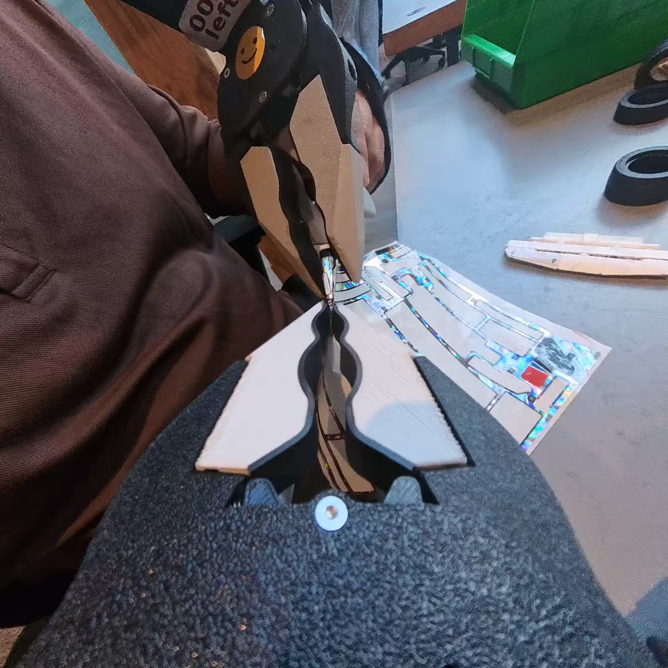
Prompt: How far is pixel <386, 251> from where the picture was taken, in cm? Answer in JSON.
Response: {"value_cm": 28.0}

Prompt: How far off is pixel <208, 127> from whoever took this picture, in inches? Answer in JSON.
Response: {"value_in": 13.6}

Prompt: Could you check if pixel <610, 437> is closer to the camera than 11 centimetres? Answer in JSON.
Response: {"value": false}

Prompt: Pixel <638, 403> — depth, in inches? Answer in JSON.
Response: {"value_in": 5.9}

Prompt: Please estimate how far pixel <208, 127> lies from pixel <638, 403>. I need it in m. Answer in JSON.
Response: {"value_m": 0.472}

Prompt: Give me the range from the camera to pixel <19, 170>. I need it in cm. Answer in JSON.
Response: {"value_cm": 18.5}

